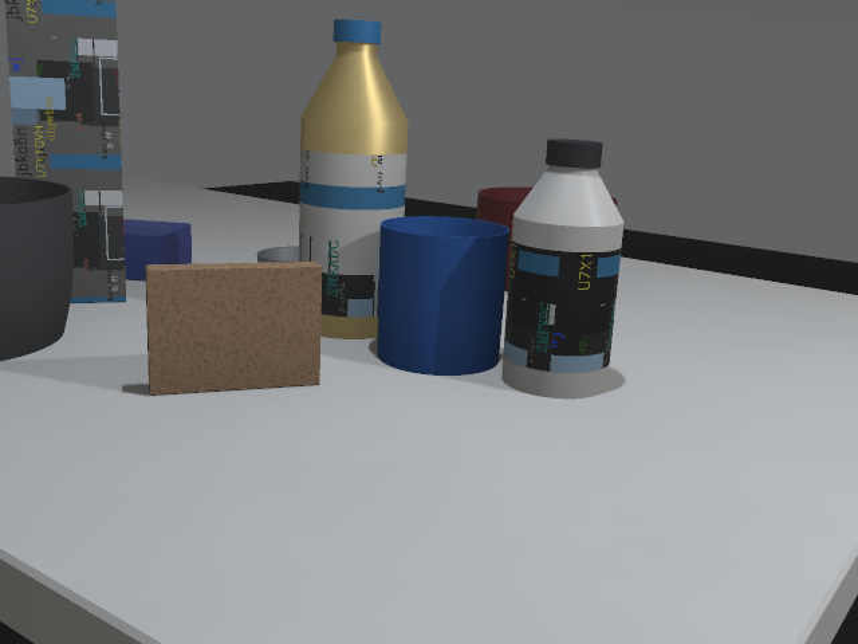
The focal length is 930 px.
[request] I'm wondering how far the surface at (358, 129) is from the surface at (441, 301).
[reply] 12 centimeters
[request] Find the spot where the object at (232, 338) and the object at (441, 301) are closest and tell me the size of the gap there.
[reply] 5 centimeters
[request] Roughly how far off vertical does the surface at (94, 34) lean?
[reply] 0 deg
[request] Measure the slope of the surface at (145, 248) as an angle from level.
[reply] 90 deg
